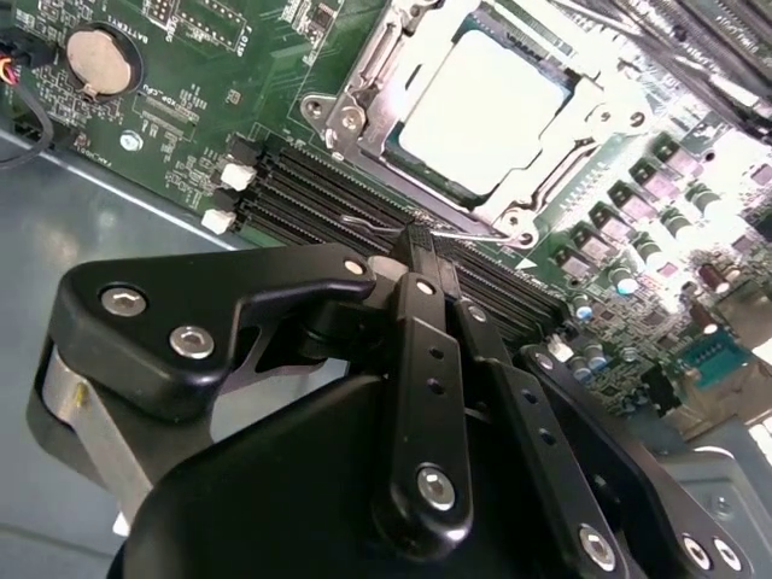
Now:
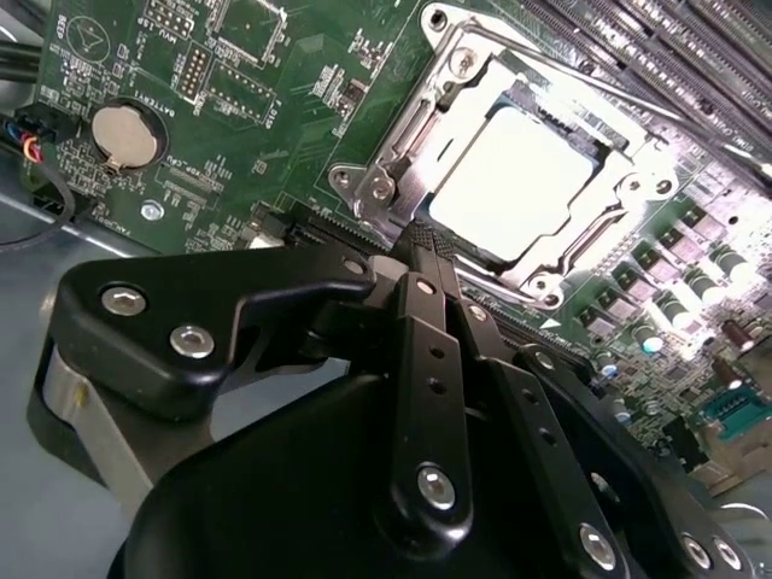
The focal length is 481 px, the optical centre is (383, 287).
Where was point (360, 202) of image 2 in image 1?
[331, 132]
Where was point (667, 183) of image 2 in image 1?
[641, 116]
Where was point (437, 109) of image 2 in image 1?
[403, 33]
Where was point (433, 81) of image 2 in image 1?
[399, 4]
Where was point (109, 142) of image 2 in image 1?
[84, 68]
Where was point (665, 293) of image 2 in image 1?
[641, 234]
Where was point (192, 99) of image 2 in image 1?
[164, 24]
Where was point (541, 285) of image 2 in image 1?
[513, 221]
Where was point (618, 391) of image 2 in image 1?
[595, 336]
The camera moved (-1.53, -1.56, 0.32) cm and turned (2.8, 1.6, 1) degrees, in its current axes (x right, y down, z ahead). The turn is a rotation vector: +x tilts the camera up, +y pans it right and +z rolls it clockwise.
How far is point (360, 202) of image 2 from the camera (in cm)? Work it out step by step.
In image 1: (331, 132)
Lens distortion: small
With the camera's turn undone = (331, 132) rotated by (-2.8, -1.6, -1) degrees = (316, 158)
Shift in x = 316 - 360 = -44 px
Pixels from centre = 316 - 383 = -67 px
Depth = (focal length * move right - pixels from centre * move ahead) / shift = (481 * (-1.53) - (-67) * 0.32) / (-44) = (-735.93 - (-21.44)) / (-44) = -714.49 / (-44) = 16.2 cm
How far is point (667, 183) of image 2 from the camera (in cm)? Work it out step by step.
In image 1: (641, 116)
Lens distortion: small
With the camera's turn undone = (641, 116) rotated by (-2.8, -1.6, -1) degrees = (617, 140)
Shift in x = 617 - 667 = -50 px
Pixels from centre = 617 - 383 = 234 px
Depth = (focal length * move right - pixels from centre * move ahead) / shift = (481 * (-1.53) - 234 * 0.32) / (-50) = (-735.93 - 74.88) / (-50) = -810.81 / (-50) = 16.2 cm
